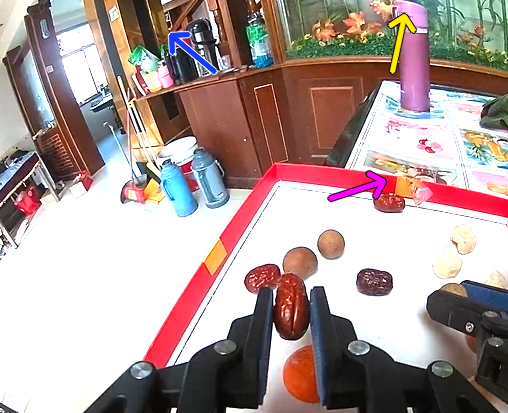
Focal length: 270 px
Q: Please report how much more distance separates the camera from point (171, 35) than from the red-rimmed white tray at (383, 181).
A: 140.1 cm.
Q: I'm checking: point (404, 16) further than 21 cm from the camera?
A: Yes.
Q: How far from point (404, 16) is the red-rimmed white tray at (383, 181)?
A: 35.9 cm.
